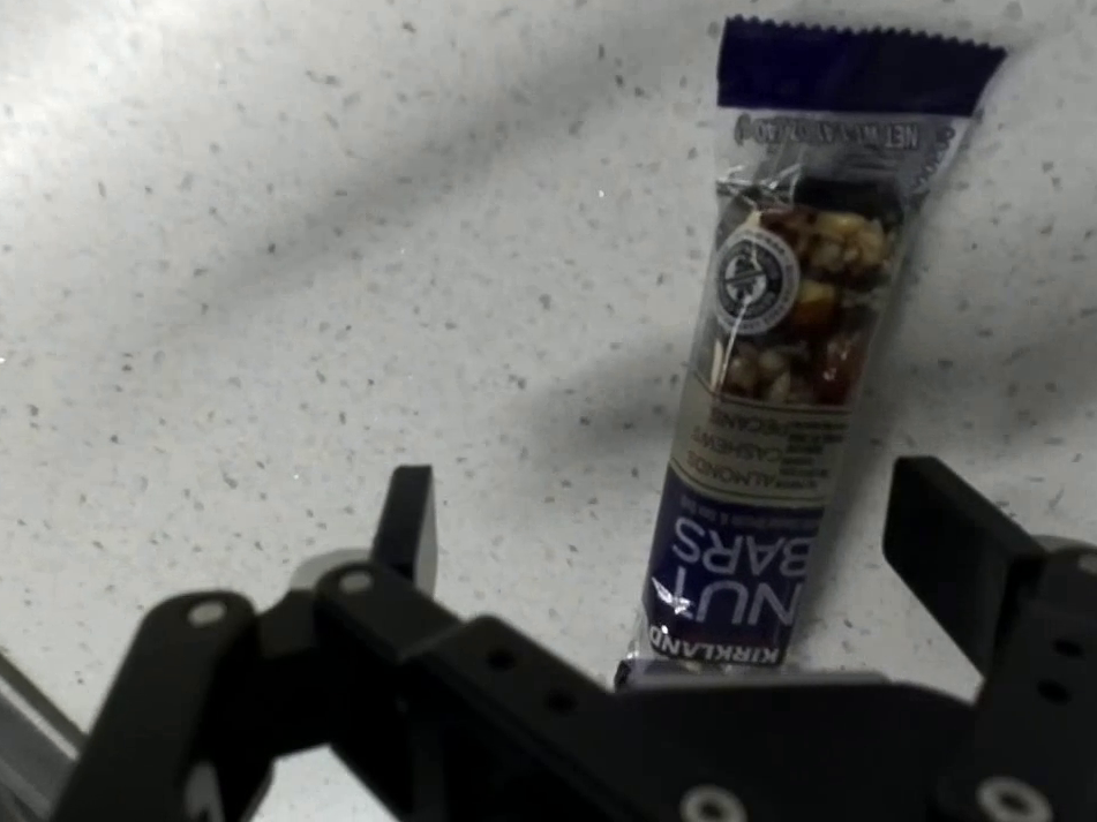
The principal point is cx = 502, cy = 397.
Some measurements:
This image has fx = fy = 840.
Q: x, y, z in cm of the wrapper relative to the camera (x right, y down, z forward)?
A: 6.0, -5.2, 14.7
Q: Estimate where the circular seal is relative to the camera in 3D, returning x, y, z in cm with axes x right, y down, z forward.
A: 4.7, -2.3, 15.4
